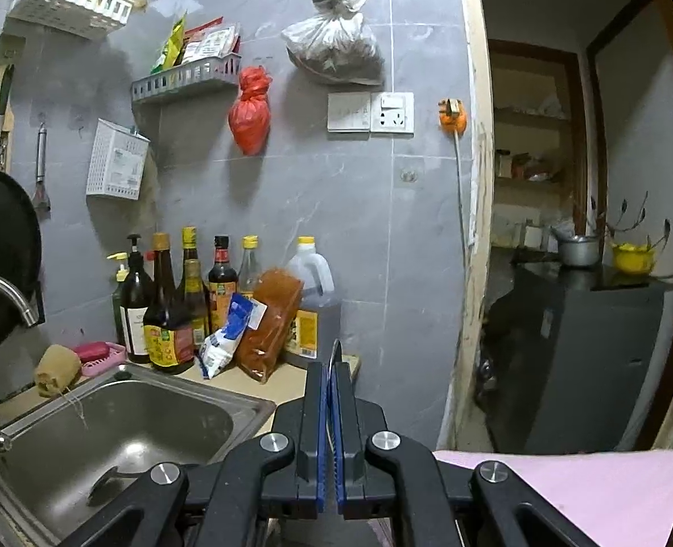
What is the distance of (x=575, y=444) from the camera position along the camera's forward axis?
3.256ft

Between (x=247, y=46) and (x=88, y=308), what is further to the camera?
(x=247, y=46)

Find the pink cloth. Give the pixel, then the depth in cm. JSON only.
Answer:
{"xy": [587, 489], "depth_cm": 30.1}

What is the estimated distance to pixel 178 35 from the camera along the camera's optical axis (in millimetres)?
627

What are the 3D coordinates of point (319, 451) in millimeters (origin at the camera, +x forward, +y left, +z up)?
(73, 4, -41)

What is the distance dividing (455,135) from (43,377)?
0.886 meters

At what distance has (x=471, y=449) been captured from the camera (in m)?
1.428

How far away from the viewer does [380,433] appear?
77mm

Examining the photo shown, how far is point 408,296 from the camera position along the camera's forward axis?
0.698m

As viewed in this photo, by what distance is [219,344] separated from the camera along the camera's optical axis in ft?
2.076

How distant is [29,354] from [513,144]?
2.262m

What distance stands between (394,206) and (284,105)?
32.2 cm

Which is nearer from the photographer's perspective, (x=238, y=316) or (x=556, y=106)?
(x=238, y=316)

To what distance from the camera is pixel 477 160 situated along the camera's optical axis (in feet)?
2.054

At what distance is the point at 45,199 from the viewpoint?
484 mm

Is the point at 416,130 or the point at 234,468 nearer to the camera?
the point at 234,468

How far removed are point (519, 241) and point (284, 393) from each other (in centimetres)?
165.1

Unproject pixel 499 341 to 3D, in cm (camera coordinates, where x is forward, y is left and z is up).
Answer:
(156.0, -80.0, -32.6)
